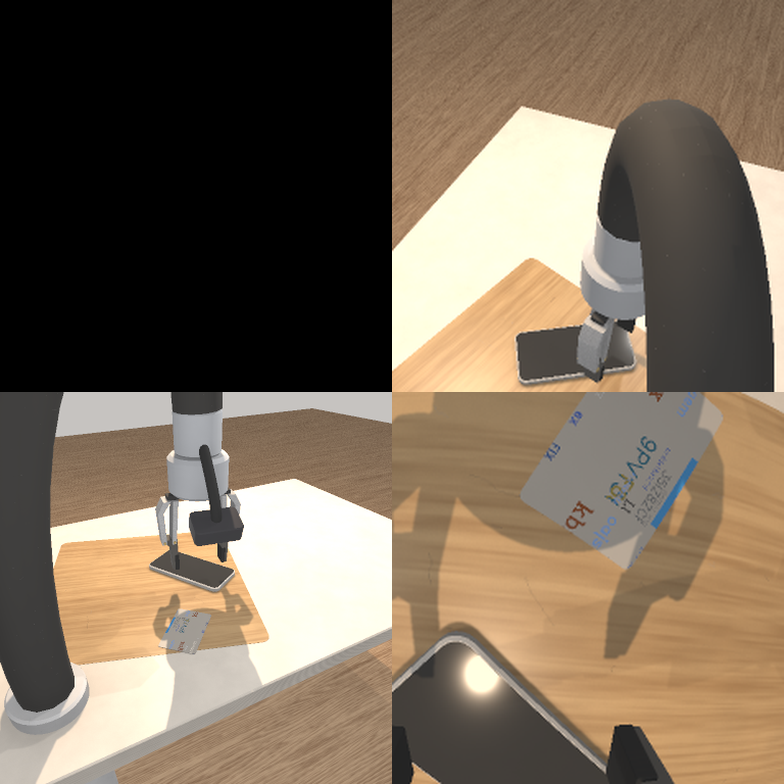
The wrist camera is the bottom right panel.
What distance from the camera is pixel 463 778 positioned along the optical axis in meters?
0.146

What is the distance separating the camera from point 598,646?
0.151m

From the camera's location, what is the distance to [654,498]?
13.9 centimetres

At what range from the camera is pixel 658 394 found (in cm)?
12.9

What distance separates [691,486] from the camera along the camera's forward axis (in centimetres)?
14.2

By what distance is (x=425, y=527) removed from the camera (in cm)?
12.3

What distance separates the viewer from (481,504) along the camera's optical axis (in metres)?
0.126

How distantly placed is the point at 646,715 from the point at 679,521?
0.095m

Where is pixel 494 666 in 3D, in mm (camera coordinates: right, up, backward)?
(-38, -32, -135)

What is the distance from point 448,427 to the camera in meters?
0.116

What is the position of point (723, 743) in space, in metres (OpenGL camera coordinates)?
(0.087, -0.090, -0.186)

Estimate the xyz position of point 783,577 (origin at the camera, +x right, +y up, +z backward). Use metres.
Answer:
(0.104, 0.008, -0.165)

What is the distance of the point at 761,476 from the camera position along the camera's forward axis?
14.9 cm
